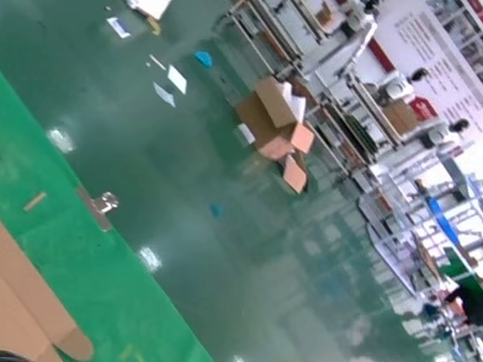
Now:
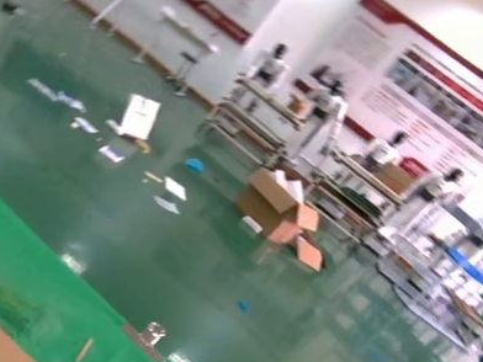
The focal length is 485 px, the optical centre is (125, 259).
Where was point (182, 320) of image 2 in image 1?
[156, 215]
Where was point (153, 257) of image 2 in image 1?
[139, 146]
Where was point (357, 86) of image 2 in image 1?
[394, 8]
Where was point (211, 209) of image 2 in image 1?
[210, 110]
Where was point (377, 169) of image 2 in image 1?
[387, 103]
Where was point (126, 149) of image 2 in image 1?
[135, 26]
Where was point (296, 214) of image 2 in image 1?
[292, 132]
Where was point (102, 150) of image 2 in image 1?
[110, 22]
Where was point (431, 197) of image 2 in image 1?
[431, 144]
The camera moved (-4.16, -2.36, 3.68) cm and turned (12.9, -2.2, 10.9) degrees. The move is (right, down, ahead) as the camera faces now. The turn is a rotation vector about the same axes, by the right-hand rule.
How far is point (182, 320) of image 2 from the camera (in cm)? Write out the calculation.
In image 1: (156, 215)
Lens distortion: small
Corrected for the turn = (156, 215) rotated by (-12.9, 2.2, -10.9) degrees = (176, 317)
Parallax in x = 176 - 182 = -6 px, too small to triangulate
Depth ≈ 255.6 cm
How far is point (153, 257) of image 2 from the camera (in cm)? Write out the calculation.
In image 1: (139, 146)
Lens distortion: small
Corrected for the turn = (139, 146) rotated by (-12.9, 2.2, -10.9) degrees = (146, 254)
Parallax in x = 146 - 153 = -7 px, too small to triangulate
Depth ≈ 288.0 cm
